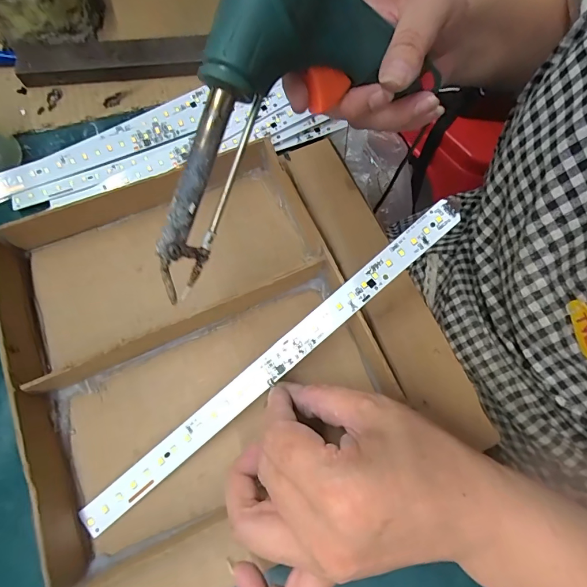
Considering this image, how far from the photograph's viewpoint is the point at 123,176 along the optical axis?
30.1cm

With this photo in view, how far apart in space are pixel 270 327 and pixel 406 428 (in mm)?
118

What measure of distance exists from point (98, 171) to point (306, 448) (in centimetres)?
26.5

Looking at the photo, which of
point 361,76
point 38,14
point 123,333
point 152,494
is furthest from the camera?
point 38,14

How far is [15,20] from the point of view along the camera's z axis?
0.304 metres

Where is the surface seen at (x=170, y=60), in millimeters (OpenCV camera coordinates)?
(-103, -196, 320)

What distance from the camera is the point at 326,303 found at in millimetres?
238

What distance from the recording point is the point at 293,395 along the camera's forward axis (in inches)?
8.80

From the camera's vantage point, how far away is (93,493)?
235 mm

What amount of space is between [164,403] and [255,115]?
182 mm

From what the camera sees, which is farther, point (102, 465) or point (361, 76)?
point (102, 465)

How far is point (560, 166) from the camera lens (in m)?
0.196

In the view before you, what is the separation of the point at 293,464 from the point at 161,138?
0.271m

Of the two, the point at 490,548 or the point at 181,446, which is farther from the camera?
the point at 181,446

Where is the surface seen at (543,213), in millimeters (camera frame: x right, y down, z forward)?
(137, -44, 208)

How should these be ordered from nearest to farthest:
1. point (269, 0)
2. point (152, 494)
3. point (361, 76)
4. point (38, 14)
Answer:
point (269, 0) → point (361, 76) → point (152, 494) → point (38, 14)

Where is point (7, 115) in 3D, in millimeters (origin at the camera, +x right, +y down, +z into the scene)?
(-232, -145, 314)

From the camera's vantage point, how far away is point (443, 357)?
0.854 ft

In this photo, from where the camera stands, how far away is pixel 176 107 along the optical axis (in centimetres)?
31.8

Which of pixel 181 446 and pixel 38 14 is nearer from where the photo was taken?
pixel 181 446

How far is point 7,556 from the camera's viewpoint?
0.229 meters

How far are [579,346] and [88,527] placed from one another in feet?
0.944

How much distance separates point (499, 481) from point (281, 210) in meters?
0.215
